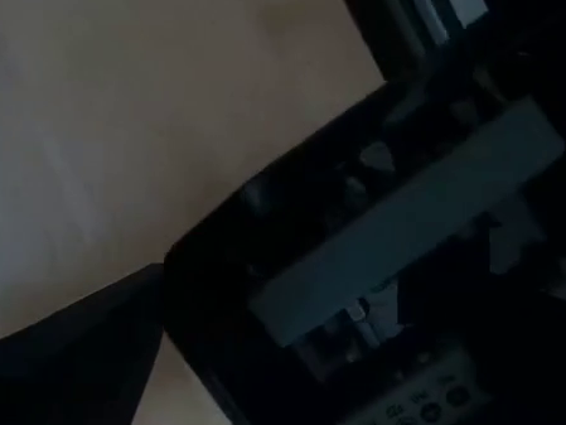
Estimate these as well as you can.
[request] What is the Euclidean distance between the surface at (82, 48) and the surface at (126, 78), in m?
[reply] 0.017 m.
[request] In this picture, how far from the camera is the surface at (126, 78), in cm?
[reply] 13.6 cm.
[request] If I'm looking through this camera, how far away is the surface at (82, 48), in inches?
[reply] 5.2 in.
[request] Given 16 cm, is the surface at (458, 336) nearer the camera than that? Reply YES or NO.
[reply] YES.
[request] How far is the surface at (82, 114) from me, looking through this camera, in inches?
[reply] 5.1 in.
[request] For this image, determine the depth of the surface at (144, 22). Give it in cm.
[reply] 14.0 cm.
